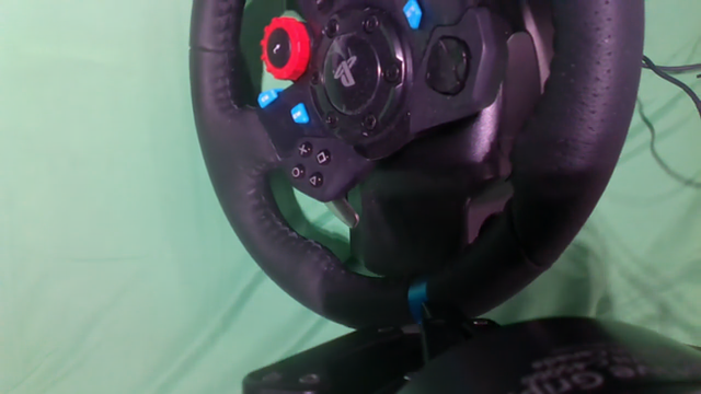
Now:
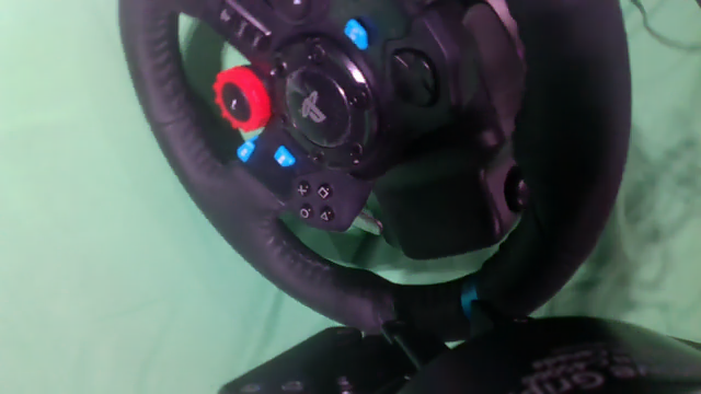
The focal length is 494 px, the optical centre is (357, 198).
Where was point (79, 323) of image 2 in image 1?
[45, 249]
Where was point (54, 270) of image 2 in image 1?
[41, 190]
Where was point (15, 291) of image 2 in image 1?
out of view
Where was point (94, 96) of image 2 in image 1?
[144, 43]
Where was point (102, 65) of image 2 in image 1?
[163, 18]
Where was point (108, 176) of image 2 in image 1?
[129, 119]
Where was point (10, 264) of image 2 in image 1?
[2, 170]
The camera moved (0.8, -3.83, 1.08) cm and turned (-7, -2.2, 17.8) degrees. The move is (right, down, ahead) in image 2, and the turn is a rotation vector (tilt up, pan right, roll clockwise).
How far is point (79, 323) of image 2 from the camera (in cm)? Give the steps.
Same point in image 1: (45, 249)
Lens distortion: small
Without the rotation = (45, 249) rotated by (7, 2.2, -17.8) degrees = (95, 275)
Shift in y = 275 − 323 = -48 px
Pixels from centre = 275 − 198 = 77 px
Depth = (focal length × move down − pixels from centre × move ahead) / shift = (494 × (-3.83) − 77 × 1.08) / (-48) = (-1892.02 − 83.16) / (-48) = -1975.18 / (-48) = 41.1 cm
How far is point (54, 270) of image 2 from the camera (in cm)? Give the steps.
Same point in image 1: (41, 190)
Lens distortion: small
Without the rotation = (41, 190) rotated by (7, 2.2, -17.8) degrees = (71, 223)
Shift in y = 223 − 270 = -47 px
Pixels from centre = 223 − 198 = 25 px
Depth = (focal length × move down − pixels from centre × move ahead) / shift = (494 × (-3.83) − 25 × 1.08) / (-47) = (-1892.02 − 27) / (-47) = -1919.02 / (-47) = 40.8 cm
